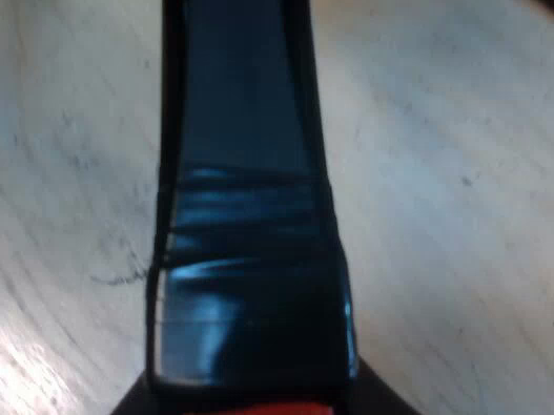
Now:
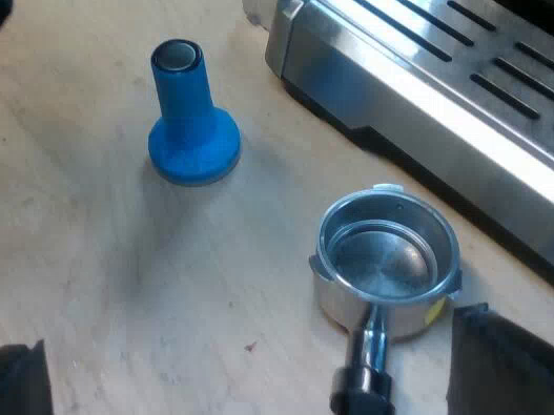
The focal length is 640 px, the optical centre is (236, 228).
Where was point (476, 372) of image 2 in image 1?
on the gripper
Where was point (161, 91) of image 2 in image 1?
out of view
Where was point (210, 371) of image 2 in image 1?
[131, 148]
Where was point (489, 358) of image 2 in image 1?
on the gripper
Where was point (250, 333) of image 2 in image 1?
hidden
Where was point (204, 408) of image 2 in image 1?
[129, 193]
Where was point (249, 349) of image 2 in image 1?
hidden
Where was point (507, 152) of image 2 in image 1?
out of view
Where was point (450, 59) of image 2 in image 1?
out of view
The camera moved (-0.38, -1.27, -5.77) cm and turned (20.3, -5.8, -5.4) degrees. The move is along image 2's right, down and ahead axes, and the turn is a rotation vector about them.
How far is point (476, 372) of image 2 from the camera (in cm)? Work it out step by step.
Same point in image 1: it moves with the camera, so can't triangulate
Estimated depth: about 9.7 cm
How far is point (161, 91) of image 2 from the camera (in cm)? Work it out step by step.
Same point in image 1: out of view, so can't triangulate
Estimated depth: about 31.4 cm
